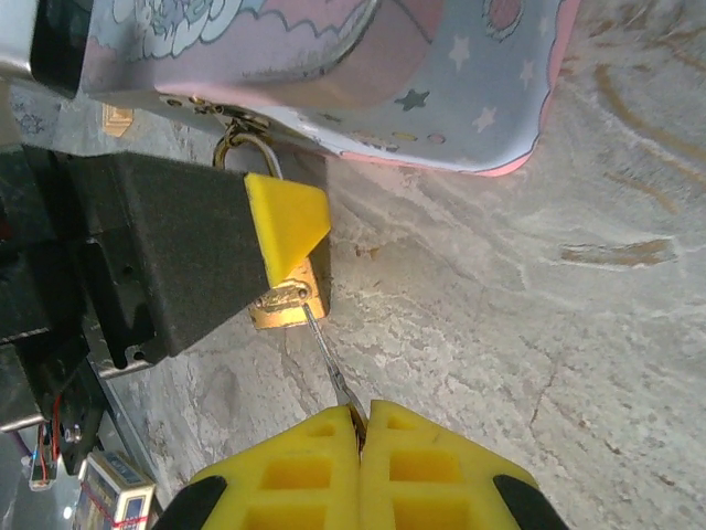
**Question:** Of the brass padlock seen at (289, 301) and the surface at (681, 303), which has the smaller depth?
**Answer:** The surface at (681, 303).

**Question:** Which is the far one, the pastel tin seen at (364, 66) or the surface at (138, 262)?
**Answer:** The surface at (138, 262).

**Question:** Depth check: is the surface at (138, 298) in front of the surface at (661, 266) from the camera's point of view? (yes/no)
**Answer:** No.

**Question:** From the camera's point of view, which is nearer: the surface at (468, 204) or the surface at (654, 102)?
**Answer:** The surface at (654, 102).

